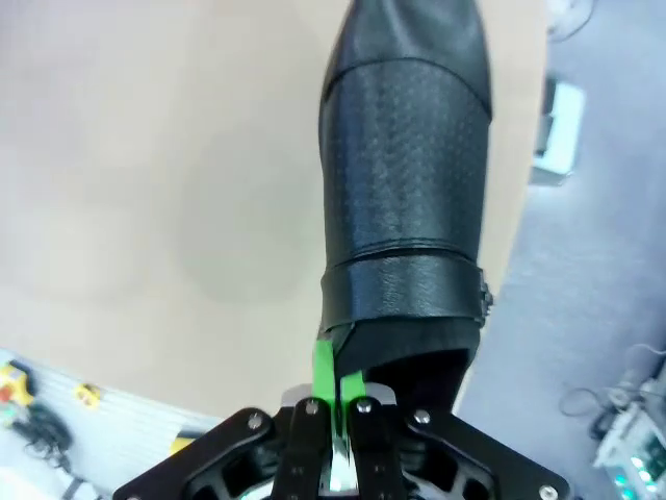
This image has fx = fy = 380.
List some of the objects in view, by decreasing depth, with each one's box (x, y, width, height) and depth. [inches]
1. black cable: [588, 405, 31, 37]; 60.3 in
2. black cable: [11, 404, 61, 69]; 27.0 in
3. yellow tape measure: [170, 431, 34, 24]; 23.9 in

